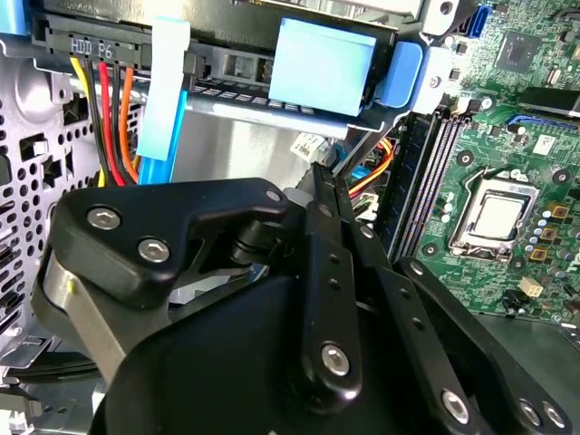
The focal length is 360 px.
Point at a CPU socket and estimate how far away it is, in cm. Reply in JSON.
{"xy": [500, 203], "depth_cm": 26.3}
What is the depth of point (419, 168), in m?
0.25
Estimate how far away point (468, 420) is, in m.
0.06
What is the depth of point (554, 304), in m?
0.30
